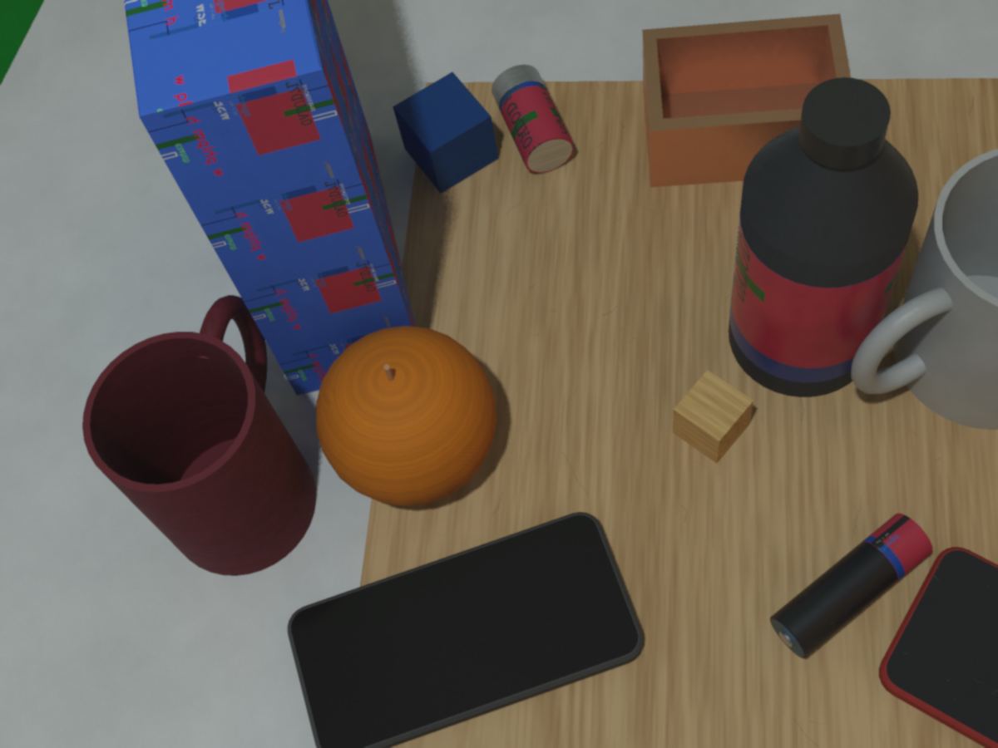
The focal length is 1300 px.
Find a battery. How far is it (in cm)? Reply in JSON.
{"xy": [851, 585], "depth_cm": 51.7}
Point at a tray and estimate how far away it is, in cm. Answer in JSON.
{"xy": [730, 86], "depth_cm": 65.4}
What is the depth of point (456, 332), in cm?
61.3
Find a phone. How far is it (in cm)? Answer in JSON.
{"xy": [463, 635], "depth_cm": 53.8}
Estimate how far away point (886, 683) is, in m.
0.512
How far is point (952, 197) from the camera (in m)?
0.517
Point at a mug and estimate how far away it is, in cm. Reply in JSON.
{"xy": [954, 305], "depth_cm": 50.0}
